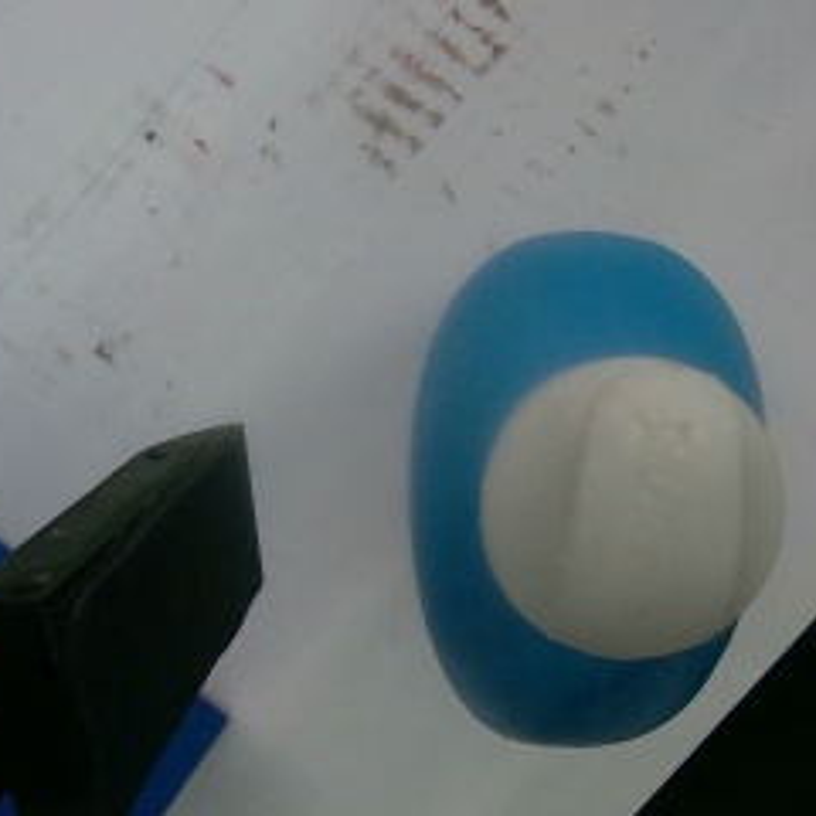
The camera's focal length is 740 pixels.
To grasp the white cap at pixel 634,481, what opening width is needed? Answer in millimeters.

around 30 millimeters

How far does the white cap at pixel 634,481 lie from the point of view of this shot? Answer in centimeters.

around 6.8 centimeters

